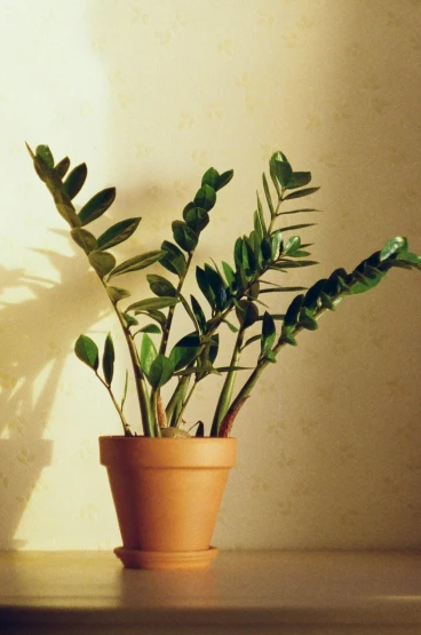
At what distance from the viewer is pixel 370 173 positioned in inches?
57.1

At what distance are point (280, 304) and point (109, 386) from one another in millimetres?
329

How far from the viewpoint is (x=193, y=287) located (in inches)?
56.6

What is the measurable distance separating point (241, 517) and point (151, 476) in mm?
291

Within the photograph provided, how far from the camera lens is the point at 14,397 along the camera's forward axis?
1.41 meters

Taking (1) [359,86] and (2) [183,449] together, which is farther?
(1) [359,86]

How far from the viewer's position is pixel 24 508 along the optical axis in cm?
141

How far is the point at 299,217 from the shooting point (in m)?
1.45

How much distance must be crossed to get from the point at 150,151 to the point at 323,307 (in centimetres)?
40

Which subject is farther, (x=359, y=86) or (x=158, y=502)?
(x=359, y=86)

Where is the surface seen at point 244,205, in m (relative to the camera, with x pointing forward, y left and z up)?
(1.44, -0.05, 0.18)

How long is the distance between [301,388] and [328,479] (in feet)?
0.48

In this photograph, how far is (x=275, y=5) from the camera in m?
1.46

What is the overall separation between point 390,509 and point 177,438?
43cm

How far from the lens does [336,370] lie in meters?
1.43

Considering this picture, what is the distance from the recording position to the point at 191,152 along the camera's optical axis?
1.44m

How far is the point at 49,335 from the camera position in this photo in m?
1.42

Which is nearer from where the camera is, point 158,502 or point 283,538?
point 158,502

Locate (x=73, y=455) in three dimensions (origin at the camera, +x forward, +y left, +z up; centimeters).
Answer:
(141, 21, -21)

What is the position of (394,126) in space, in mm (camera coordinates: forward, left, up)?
(1453, -295, 307)

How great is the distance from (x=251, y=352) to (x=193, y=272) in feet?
0.51
